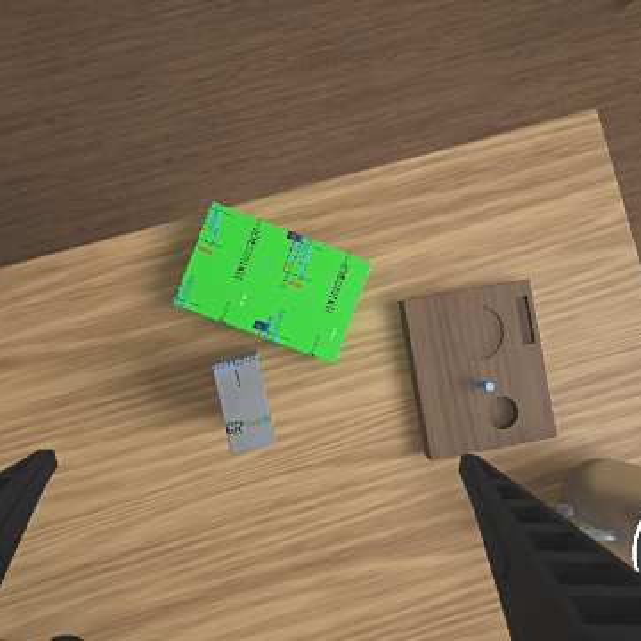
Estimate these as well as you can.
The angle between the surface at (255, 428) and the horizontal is 0 degrees.
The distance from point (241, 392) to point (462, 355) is 22cm.
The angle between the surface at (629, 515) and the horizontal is 90 degrees.
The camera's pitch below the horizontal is 83 degrees.
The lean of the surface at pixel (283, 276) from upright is 90 degrees.
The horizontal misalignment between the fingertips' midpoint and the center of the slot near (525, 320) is 24cm.
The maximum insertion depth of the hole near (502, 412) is 1cm.
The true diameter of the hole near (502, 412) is 3cm.
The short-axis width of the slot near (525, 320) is 1cm.
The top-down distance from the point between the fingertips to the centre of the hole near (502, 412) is 23cm.
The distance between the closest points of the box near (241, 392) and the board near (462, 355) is 13cm.
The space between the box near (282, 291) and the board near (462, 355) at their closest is 4cm.
